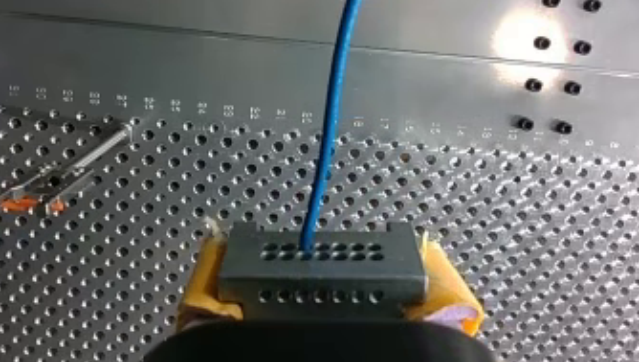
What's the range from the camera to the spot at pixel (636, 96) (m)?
Approximately 0.440 m
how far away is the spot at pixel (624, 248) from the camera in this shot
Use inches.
Approximately 18.9 in
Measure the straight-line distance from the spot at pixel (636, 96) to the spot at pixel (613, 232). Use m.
Approximately 0.112 m
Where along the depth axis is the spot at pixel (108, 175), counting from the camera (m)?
Approximately 0.452 m
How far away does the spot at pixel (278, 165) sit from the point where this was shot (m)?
Approximately 0.453 m
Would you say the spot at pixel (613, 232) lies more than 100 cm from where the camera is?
No
